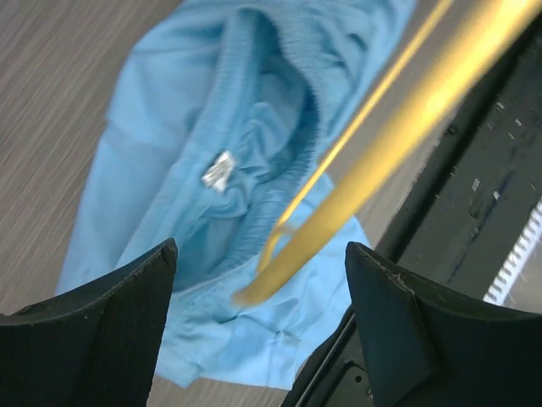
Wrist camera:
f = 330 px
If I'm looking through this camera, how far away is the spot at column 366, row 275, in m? The depth is 0.118 m.
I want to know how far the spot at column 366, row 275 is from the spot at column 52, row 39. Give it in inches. Approximately 13.6 in.
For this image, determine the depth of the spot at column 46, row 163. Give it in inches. Around 11.7 in.
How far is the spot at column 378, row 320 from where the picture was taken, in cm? The spot at column 378, row 320 sits about 10.6 cm away.
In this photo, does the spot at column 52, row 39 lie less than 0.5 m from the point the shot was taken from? yes
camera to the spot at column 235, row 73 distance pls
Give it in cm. Around 26.9 cm.
